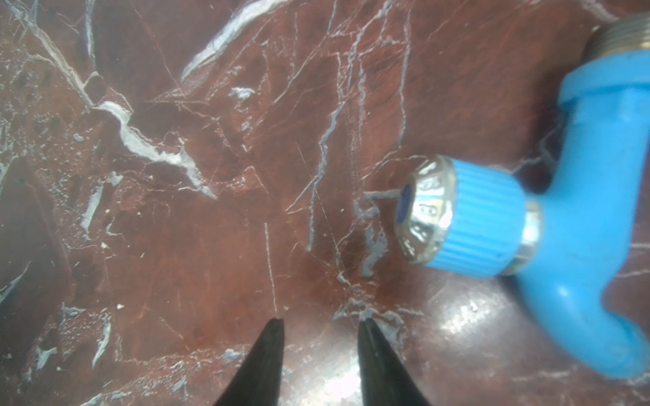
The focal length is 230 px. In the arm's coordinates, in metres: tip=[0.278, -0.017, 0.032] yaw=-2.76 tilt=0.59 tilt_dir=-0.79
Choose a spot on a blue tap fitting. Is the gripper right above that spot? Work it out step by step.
Blue tap fitting: at (475, 227)
Spot straight below the gripper: (332, 309)
Error right in the picture ~ 0.052 m
Error up in the picture ~ 0.042 m
Picture right, in the arm's axes = (cos(yaw), sin(yaw)) = (cos(-2.76), sin(-2.76)) = (-0.928, -0.372)
Picture up, in the arm's axes = (-sin(yaw), cos(yaw)) = (0.372, -0.928)
Move = error right * picture right + error up * picture up = 0.052 * (-0.928, -0.372) + 0.042 * (0.372, -0.928) = (-0.033, -0.058) m
Target = tip + move = (0.278, -0.017) + (-0.033, -0.058) = (0.245, -0.075) m
Distance to move = sqrt((-0.033)**2 + (-0.058)**2) = 0.067 m
Lined up (within 0.02 m)? 0.067 >= 0.02, so no
